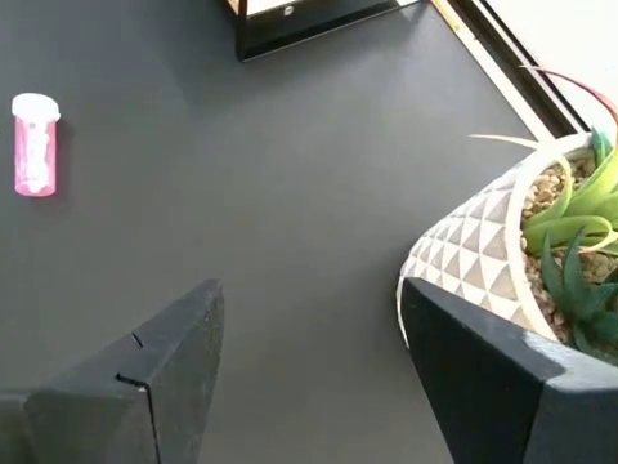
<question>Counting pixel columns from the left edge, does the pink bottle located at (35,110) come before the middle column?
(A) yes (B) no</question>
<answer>A</answer>
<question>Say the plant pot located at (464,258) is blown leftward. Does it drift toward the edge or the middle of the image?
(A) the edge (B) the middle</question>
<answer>B</answer>
